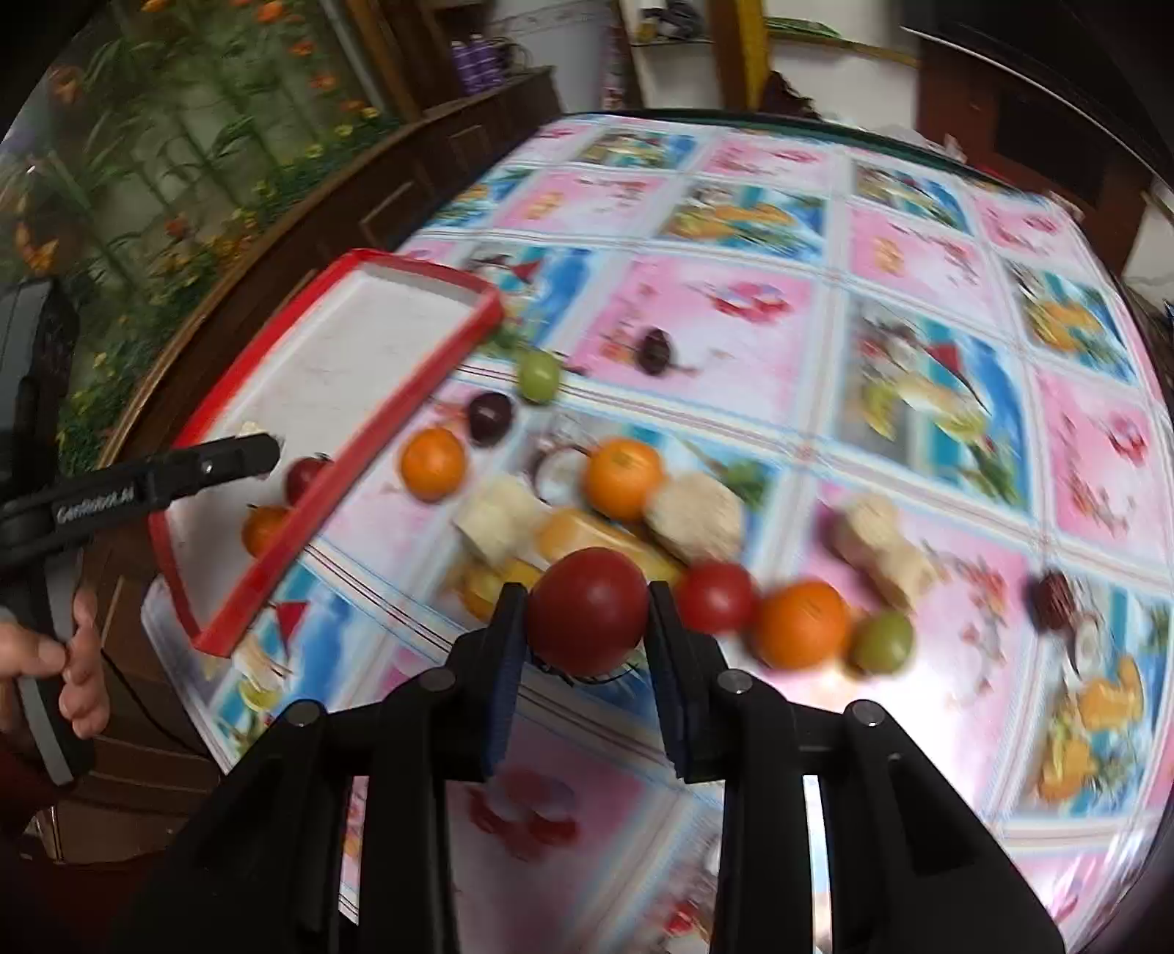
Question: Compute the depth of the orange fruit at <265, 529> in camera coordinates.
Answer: 8.0 inches

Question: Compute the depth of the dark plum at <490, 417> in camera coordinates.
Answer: 8.6 inches

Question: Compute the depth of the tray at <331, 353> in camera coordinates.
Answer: 12.0 inches

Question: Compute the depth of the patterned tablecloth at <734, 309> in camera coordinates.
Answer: 9.6 inches

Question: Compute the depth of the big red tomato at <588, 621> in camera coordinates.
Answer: 4.0 inches

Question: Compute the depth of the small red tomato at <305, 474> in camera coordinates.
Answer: 8.5 inches

